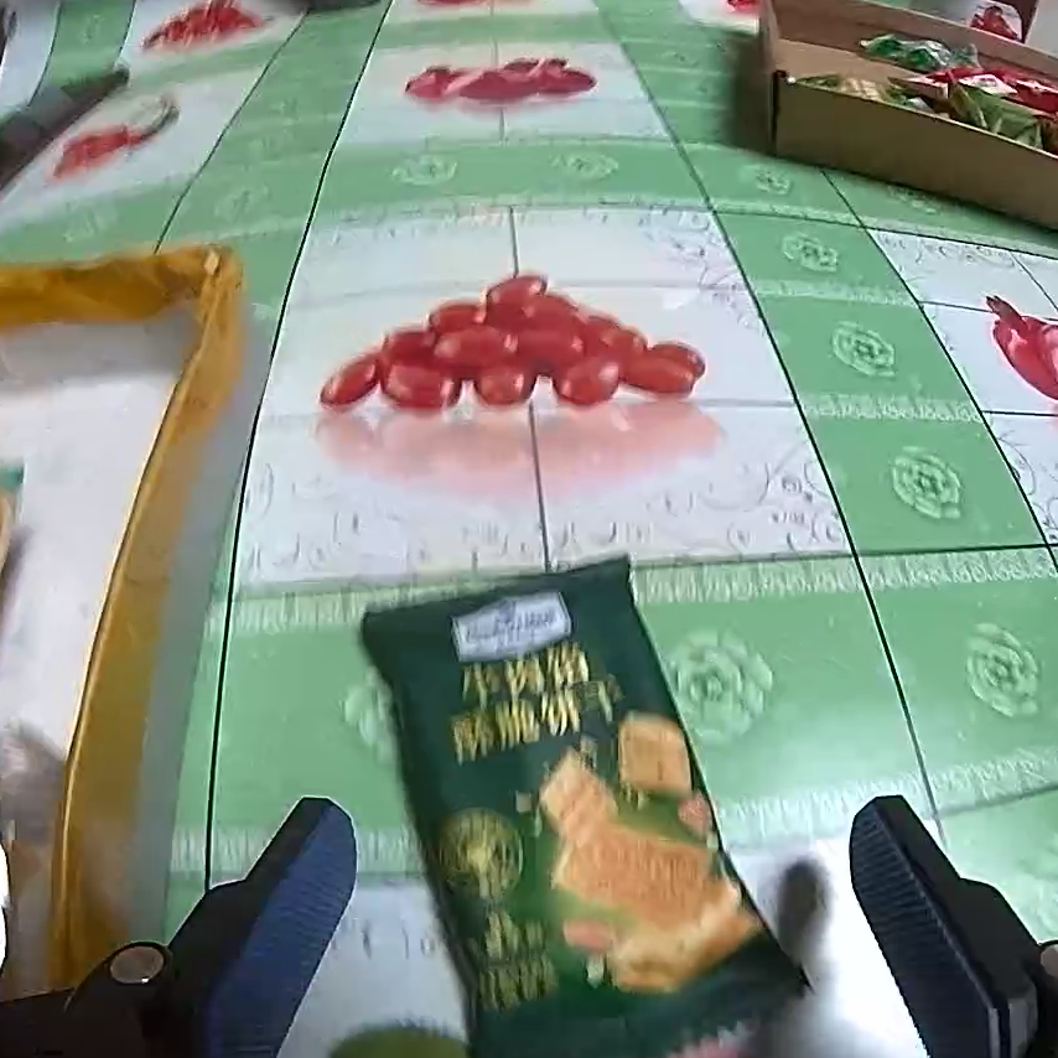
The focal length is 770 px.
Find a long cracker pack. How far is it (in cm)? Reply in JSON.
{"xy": [607, 933], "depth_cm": 11.2}
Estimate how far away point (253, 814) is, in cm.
12.5
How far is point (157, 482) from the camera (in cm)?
11.4
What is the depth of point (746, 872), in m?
0.13
